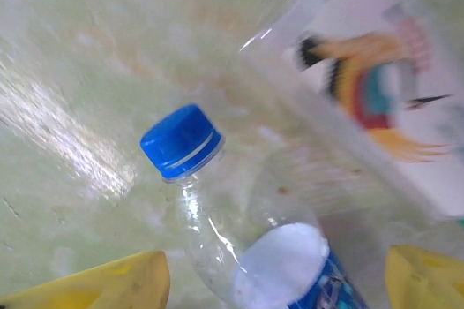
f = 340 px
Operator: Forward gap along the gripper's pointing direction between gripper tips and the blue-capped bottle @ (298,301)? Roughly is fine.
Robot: about 4 cm
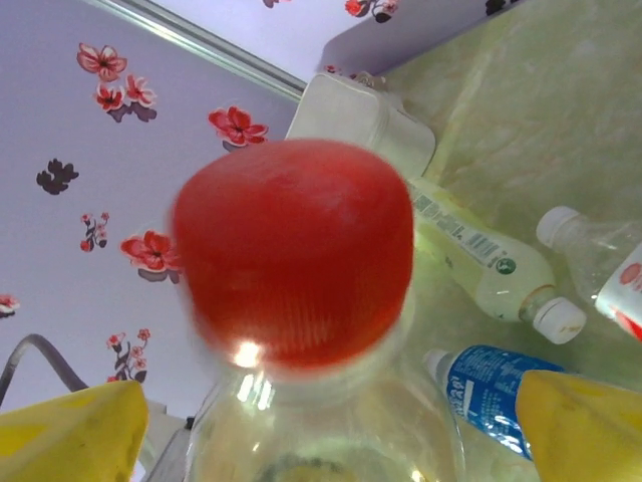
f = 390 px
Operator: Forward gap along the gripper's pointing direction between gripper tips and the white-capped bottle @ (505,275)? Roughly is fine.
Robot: about 18 cm
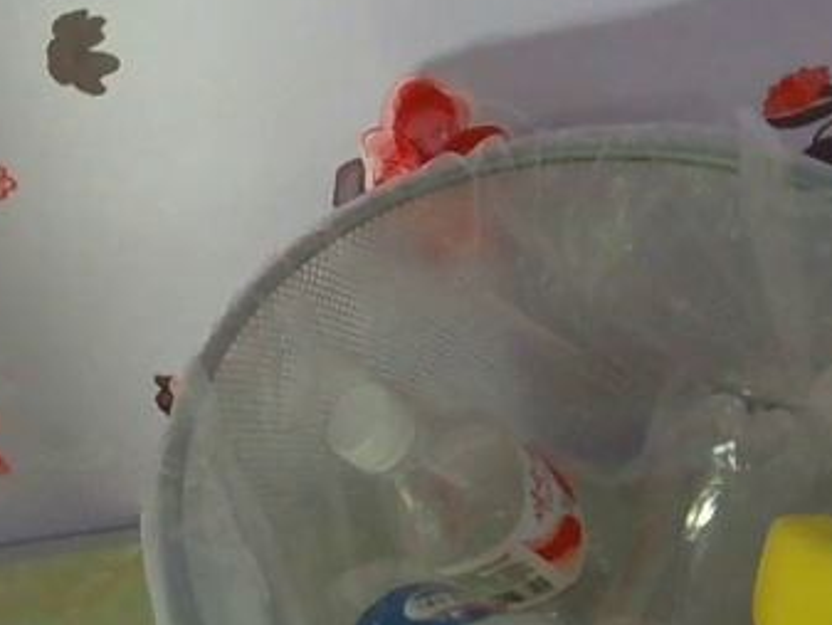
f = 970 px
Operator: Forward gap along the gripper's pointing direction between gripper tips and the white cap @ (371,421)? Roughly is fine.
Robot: about 23 cm
